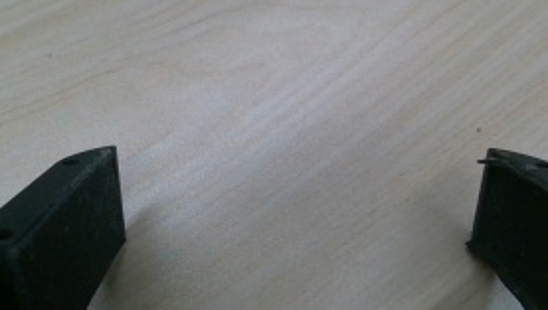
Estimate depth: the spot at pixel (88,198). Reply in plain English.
Along the camera's viewing axis, the spot at pixel (88,198) is 75 mm out.

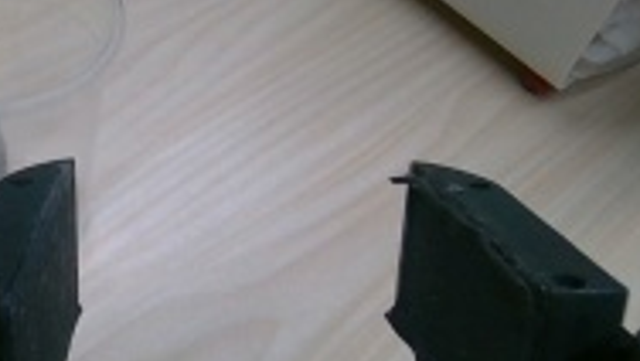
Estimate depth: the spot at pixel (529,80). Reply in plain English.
Along the camera's viewing axis, the spot at pixel (529,80) is 352 mm out.

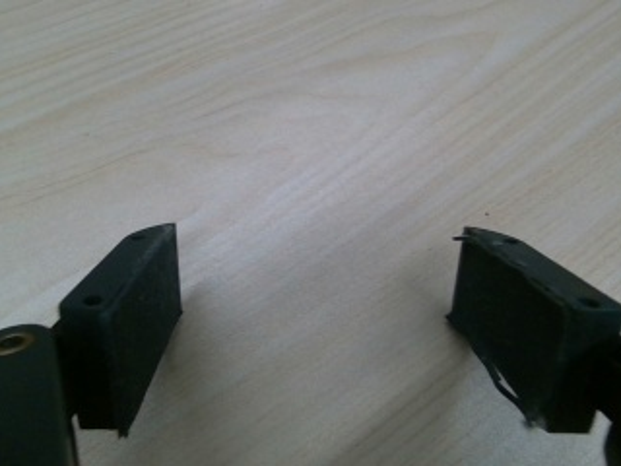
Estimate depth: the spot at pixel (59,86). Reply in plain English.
Along the camera's viewing axis, the spot at pixel (59,86) is 139 mm out.

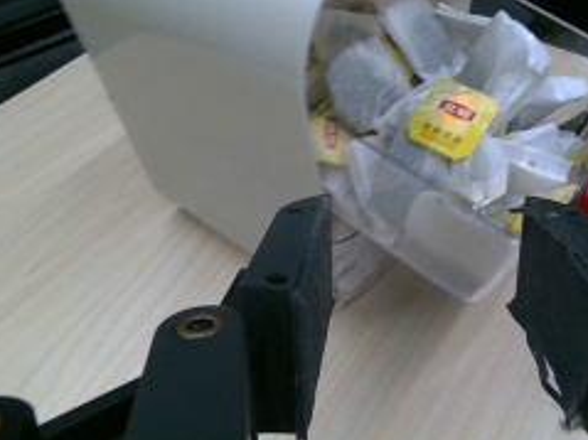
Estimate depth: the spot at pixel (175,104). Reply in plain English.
Along the camera's viewing axis, the spot at pixel (175,104) is 266 mm out.

